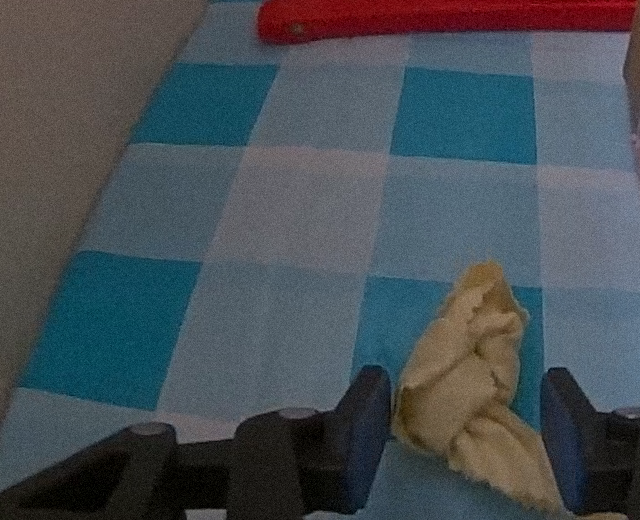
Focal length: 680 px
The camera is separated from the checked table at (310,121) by 27 centimetres.
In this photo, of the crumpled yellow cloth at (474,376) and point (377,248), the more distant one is point (377,248).
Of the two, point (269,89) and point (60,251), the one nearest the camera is point (60,251).
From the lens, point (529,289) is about 21 centimetres away.
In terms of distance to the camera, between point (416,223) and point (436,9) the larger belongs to point (436,9).
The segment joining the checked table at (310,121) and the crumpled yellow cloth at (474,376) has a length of 15 centimetres.
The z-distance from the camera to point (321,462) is 10 centimetres.
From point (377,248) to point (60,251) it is 12 centimetres.
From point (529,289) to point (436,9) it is 16 centimetres.
